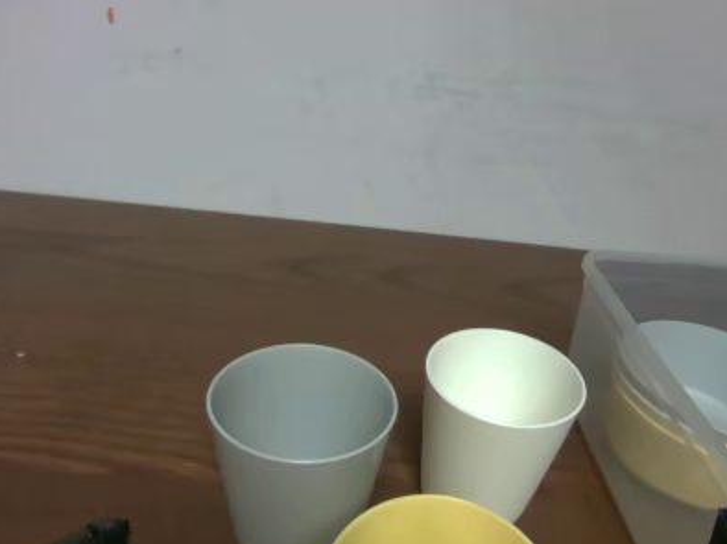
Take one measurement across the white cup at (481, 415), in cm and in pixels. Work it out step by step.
Actual size ≈ 6.4 cm
Endpoints: (425, 397), (562, 442)
Size in pixels = √((562 − 425)² + (442 − 397)²) = 144 px
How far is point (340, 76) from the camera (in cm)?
52.3
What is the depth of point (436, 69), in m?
0.522
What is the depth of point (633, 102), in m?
0.544
